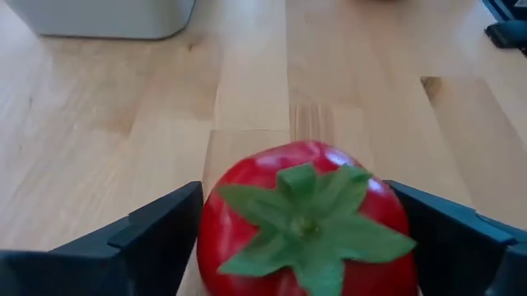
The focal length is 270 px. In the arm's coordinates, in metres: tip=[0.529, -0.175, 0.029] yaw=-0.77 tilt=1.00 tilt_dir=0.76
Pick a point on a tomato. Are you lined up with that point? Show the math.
Tomato: at (372, 279)
Where the gripper would land if lowered straight down: (290, 197)
Gap right in the picture ~ 0.015 m
Gap up in the picture ~ -0.037 m
Picture right, in the arm's axes = (cos(yaw), sin(yaw)) = (cos(-0.77), sin(-0.77)) = (0.718, -0.696)
Picture up, in the arm's axes = (-sin(yaw), cos(yaw)) = (0.696, 0.718)
Move = gap right * picture right + gap up * picture up = 0.015 * (0.718, -0.696) + (-0.037) * (0.696, 0.718) = (-0.015, -0.037) m
Goal = tip + move = (0.529, -0.175) + (-0.015, -0.037) = (0.514, -0.212) m
Length of the move = sqrt((-0.015)**2 + (-0.037)**2) = 0.040 m
Lined up (within 0.02 m)? 0.040 >= 0.02, so no
